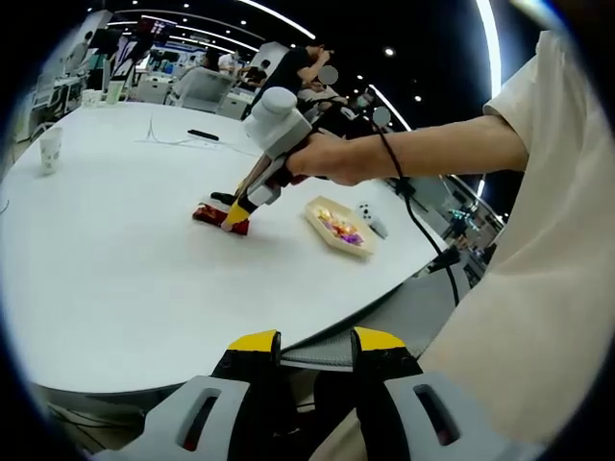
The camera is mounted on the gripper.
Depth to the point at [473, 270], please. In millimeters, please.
2142 mm

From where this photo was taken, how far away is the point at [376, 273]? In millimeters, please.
463 mm

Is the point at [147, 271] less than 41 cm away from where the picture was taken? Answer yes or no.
yes

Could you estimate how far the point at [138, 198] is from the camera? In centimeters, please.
24.7 cm

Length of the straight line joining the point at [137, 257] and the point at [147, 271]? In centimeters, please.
2.5 cm

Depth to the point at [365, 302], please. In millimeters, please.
360 mm

